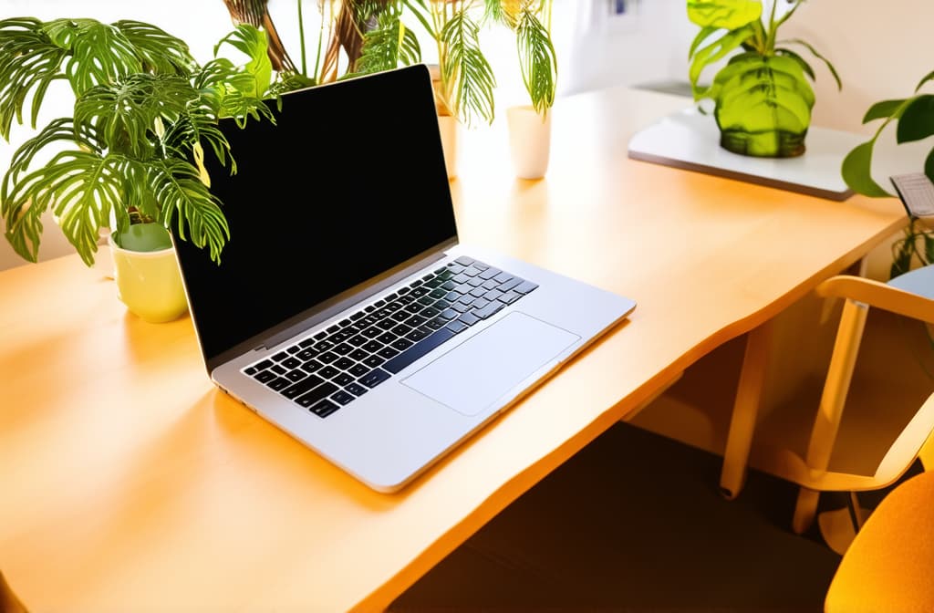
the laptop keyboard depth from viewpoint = 105 cm.
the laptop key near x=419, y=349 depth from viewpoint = 103 cm.
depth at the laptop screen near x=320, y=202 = 107 cm.
